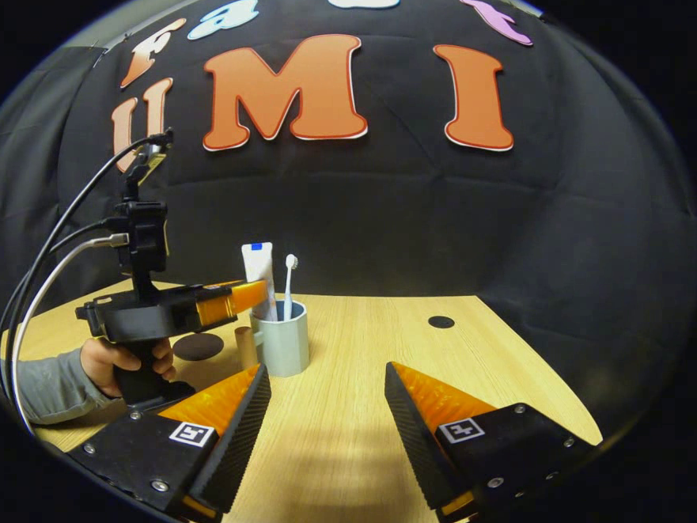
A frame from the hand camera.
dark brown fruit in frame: No
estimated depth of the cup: 30 centimetres
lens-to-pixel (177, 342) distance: 36 centimetres
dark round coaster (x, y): (198, 346)
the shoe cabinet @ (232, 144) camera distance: No shoe cabinet visible
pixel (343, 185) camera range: 49 centimetres
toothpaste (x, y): (259, 272)
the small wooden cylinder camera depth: 26 centimetres
